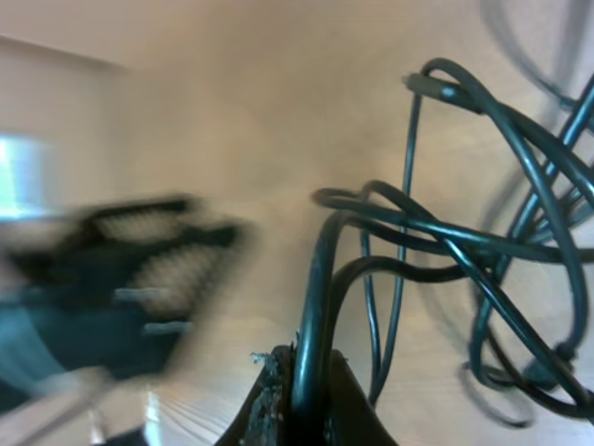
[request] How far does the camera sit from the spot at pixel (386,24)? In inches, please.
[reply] It's about 14.4 in away.
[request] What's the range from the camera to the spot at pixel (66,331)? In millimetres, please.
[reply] 181 mm from the camera.
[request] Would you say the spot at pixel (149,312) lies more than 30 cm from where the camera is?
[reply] No
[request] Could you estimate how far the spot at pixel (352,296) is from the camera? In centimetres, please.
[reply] Approximately 42.2 cm.
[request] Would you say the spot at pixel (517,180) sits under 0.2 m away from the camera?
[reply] No
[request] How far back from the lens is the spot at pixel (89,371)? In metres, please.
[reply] Somewhere near 0.190 m.
